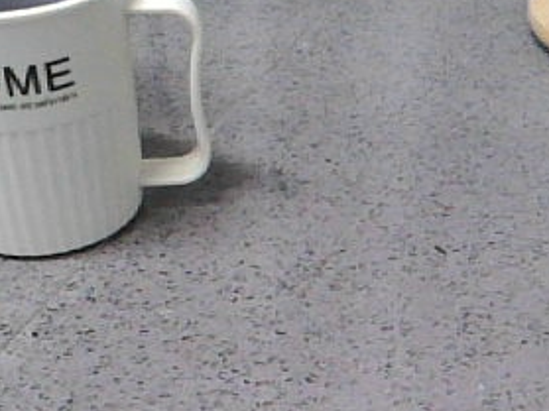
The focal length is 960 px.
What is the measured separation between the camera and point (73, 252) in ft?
1.201

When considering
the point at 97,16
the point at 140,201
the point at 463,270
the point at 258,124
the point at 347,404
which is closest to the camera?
the point at 347,404

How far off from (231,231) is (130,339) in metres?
0.072

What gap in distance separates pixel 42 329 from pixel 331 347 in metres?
0.098

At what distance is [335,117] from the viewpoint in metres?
0.454

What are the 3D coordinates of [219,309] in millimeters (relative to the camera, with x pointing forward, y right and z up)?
(336, -19, -36)

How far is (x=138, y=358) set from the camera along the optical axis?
315mm

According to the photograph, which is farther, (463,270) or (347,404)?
(463,270)

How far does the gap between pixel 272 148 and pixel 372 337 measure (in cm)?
13.4

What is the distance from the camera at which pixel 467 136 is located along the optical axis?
435 mm

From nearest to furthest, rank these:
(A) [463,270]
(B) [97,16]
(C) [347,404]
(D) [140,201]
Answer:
(C) [347,404]
(B) [97,16]
(A) [463,270]
(D) [140,201]

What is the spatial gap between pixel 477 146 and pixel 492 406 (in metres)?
0.163

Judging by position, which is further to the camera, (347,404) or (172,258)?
(172,258)

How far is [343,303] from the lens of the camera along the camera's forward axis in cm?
33.6

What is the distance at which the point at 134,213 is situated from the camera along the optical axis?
15.27 inches

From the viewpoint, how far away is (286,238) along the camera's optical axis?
37.1 cm

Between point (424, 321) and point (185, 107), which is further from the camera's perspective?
point (185, 107)

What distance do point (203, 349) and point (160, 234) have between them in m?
0.071

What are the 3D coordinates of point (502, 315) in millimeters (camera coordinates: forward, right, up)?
(329, 79, -38)

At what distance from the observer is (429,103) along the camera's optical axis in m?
0.463

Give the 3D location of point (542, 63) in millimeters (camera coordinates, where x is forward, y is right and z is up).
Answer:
(495, 137, 72)

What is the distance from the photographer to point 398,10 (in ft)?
1.838

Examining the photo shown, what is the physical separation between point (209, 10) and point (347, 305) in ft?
0.921
